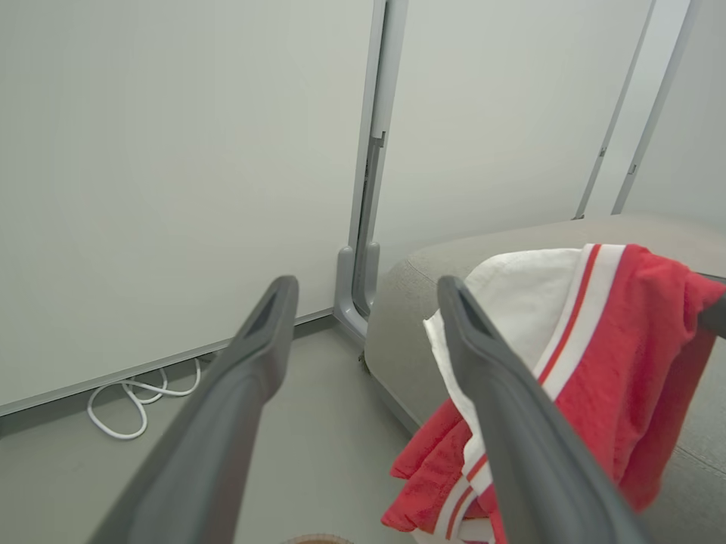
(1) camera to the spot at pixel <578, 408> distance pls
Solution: 6.6 in.
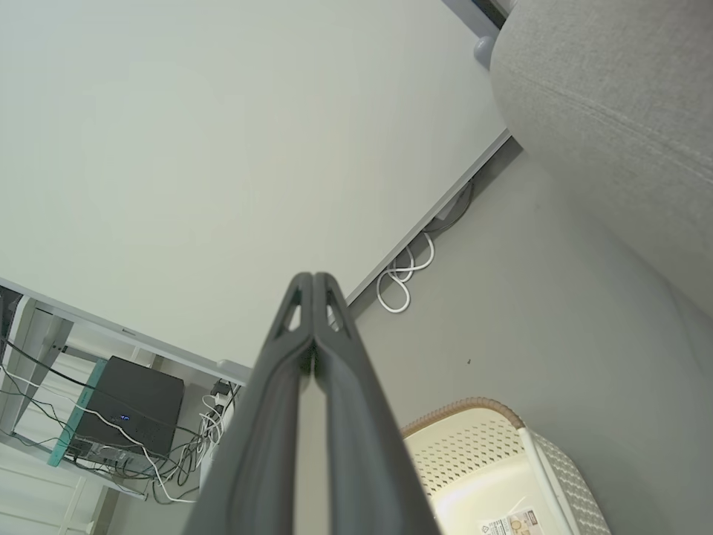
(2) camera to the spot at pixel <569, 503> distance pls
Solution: 12.7 in.
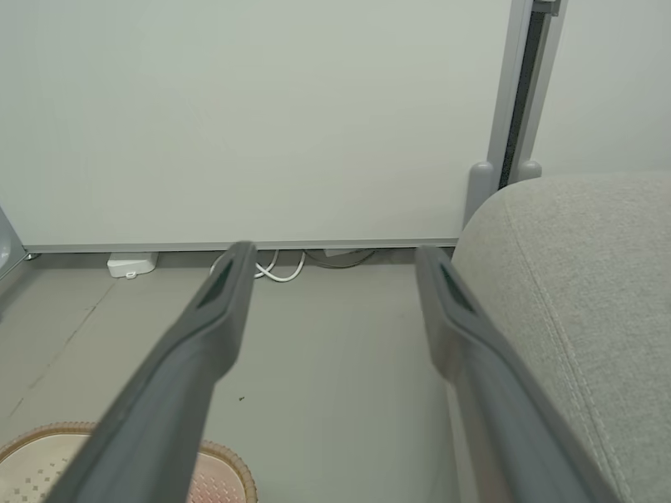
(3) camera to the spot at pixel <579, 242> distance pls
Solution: 12.6 in.
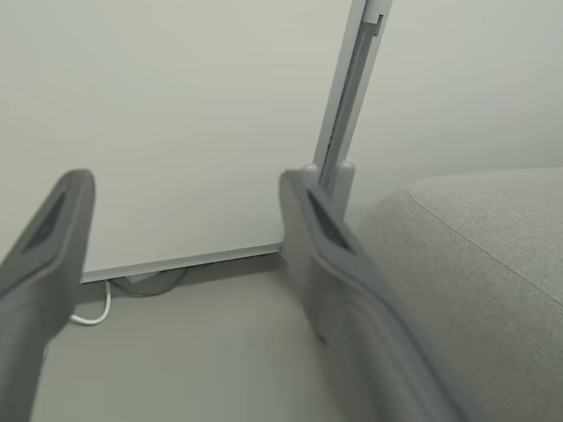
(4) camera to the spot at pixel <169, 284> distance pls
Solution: 34.5 in.
